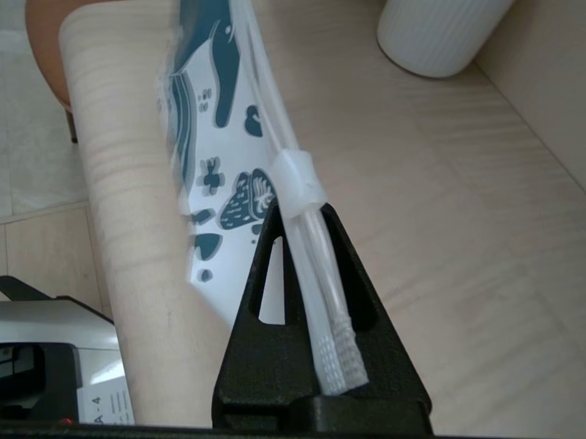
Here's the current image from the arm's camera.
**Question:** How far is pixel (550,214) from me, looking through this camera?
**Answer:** 29.2 cm

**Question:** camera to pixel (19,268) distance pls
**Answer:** 93.6 cm

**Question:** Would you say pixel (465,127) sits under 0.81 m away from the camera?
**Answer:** yes

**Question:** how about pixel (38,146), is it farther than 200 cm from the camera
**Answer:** no

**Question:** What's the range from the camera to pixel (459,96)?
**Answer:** 34.5 cm

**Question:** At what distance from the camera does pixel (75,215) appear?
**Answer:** 102.9 cm

